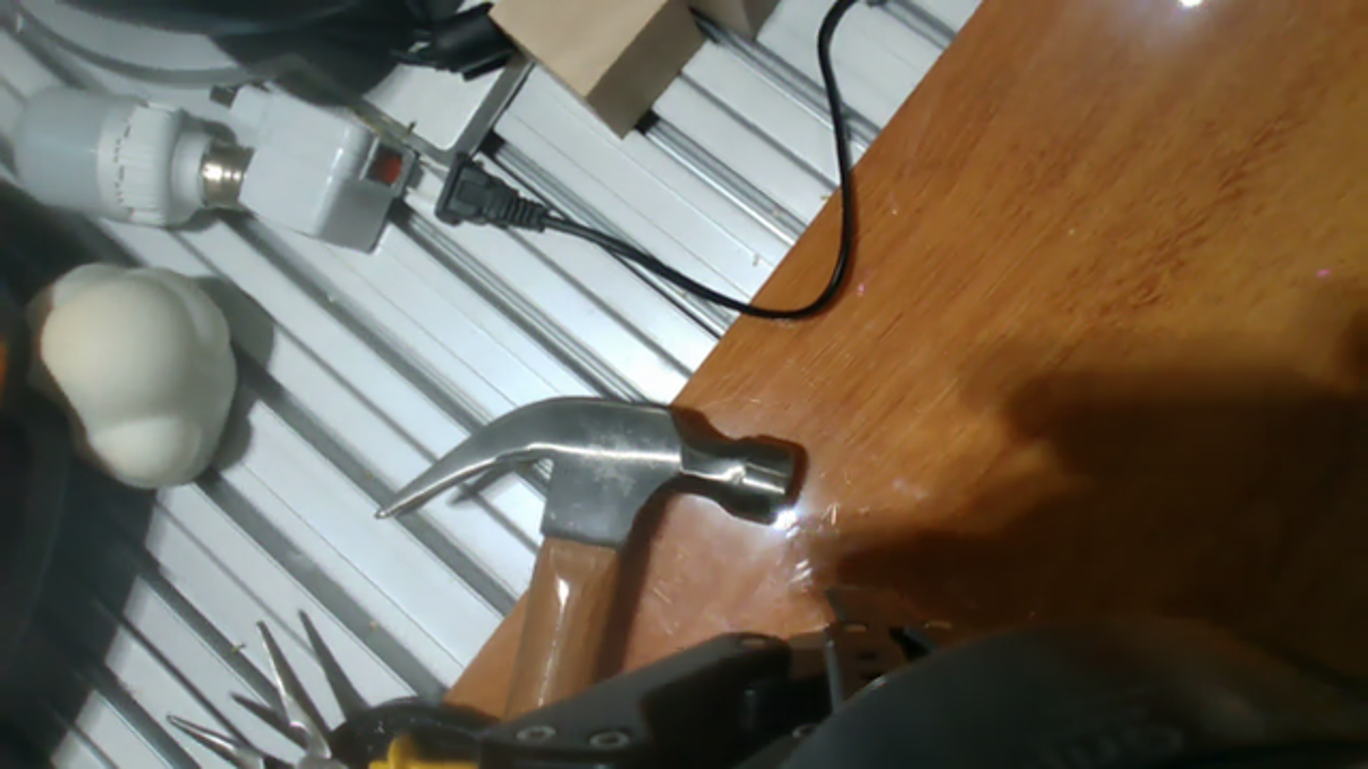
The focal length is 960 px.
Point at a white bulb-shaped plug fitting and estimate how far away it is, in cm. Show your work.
Position in the image: (148, 159)
Endpoints: (117, 221), (141, 104)
Size in the image = sqrt((141 - 117)**2 + (221 - 104)**2) = 119 px
Actual size ~ 4.7 cm
Depth = focal length * actual size / size in the image = 960 * 4.7 / 119 = 37.9 cm
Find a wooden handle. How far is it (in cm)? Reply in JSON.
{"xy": [567, 618], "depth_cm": 32.1}
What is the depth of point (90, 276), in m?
0.360
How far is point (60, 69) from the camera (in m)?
0.428
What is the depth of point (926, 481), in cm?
34.8
